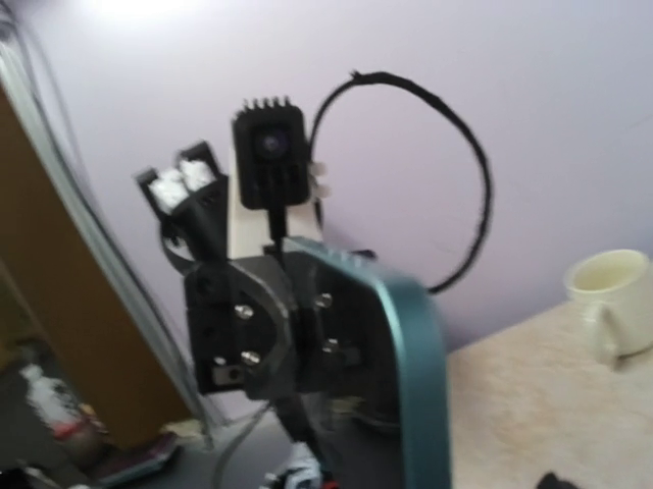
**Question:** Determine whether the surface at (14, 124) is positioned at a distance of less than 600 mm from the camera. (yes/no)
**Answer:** no

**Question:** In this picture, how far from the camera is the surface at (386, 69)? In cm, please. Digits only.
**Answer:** 66.7

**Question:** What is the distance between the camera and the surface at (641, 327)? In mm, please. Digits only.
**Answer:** 495

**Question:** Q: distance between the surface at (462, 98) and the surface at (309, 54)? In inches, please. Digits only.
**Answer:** 8.3

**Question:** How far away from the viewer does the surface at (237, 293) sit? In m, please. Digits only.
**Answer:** 0.230

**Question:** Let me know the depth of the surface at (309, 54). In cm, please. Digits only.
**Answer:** 67.0

